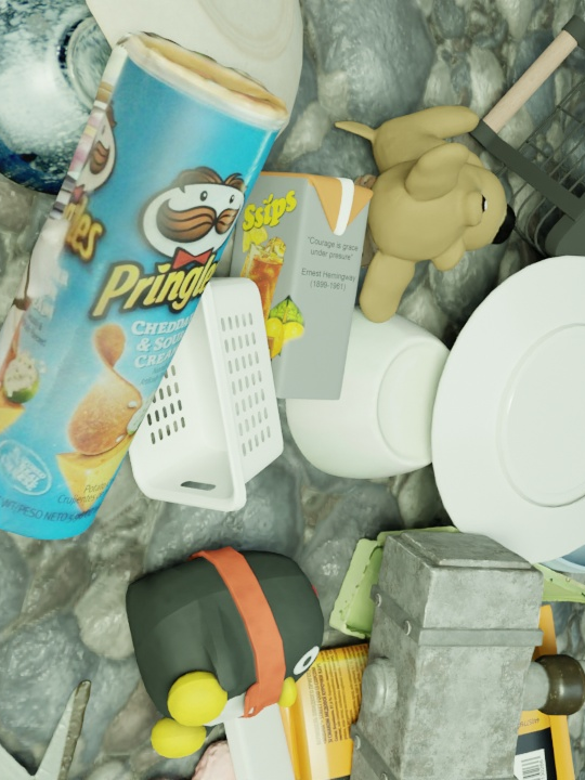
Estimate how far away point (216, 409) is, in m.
0.513
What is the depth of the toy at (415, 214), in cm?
60.0
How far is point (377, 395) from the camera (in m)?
0.608
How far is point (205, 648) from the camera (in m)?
0.510
